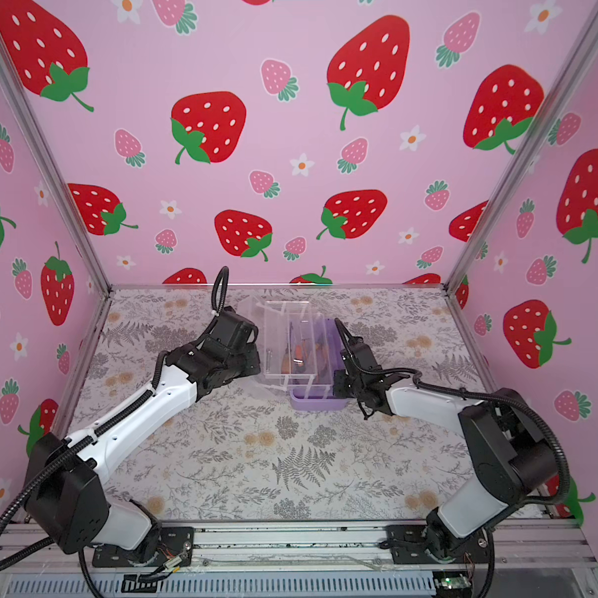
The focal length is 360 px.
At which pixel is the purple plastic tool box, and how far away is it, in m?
(314, 339), 0.912 m
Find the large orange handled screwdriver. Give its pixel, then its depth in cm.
(299, 366), 91.2 cm
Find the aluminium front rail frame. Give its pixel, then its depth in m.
(279, 552), 0.752 m
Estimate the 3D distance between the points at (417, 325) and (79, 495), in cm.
103.4
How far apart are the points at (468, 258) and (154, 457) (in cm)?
110.0
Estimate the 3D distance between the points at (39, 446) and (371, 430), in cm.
74.2
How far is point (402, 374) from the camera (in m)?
0.706
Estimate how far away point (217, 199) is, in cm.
103.7
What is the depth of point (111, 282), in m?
1.275
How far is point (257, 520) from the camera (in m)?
0.794
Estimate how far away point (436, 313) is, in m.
1.177
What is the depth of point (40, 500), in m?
0.442
